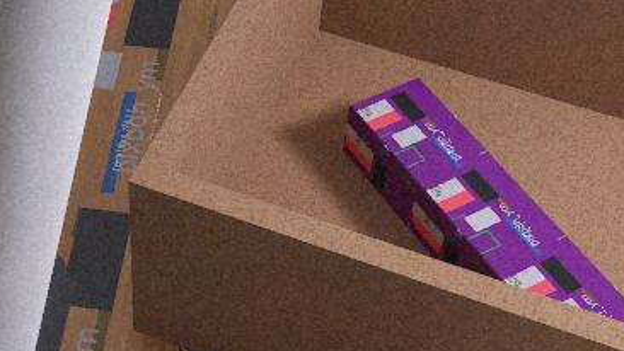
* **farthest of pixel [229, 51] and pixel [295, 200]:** Pixel [295, 200].
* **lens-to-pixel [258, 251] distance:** 563 millimeters.
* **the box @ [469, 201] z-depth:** 672 millimeters.
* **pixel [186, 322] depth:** 626 millimeters.
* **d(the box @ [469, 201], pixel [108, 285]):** 192 millimeters.
